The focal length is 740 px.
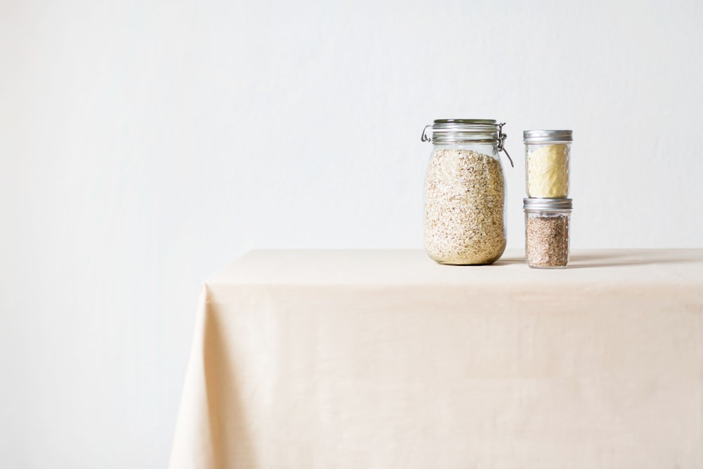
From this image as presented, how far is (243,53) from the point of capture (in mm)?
2051

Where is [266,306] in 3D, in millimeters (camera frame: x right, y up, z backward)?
(-122, -104, -1062)

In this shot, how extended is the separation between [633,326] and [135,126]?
152cm

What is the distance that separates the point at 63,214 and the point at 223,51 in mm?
651

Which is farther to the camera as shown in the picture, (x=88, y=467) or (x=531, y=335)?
(x=88, y=467)

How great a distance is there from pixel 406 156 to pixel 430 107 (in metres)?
0.15

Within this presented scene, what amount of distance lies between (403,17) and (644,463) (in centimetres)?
137

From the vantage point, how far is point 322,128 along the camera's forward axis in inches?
80.7

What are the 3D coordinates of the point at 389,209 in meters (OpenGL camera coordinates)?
(0.11, 0.07, -2.06)

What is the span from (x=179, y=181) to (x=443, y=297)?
123 cm

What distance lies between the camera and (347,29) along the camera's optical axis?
2029 mm

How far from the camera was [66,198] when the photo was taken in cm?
211

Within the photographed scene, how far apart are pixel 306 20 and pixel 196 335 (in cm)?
123

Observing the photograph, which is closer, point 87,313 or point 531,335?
point 531,335

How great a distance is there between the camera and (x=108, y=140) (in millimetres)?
2098

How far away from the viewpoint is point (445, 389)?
1.05 meters

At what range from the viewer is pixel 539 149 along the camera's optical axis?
46.9 inches

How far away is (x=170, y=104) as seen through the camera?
2074 mm

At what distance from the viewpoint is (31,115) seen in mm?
2102

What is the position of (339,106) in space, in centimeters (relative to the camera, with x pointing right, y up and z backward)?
(-3, 35, -204)

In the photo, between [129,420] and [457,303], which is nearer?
[457,303]
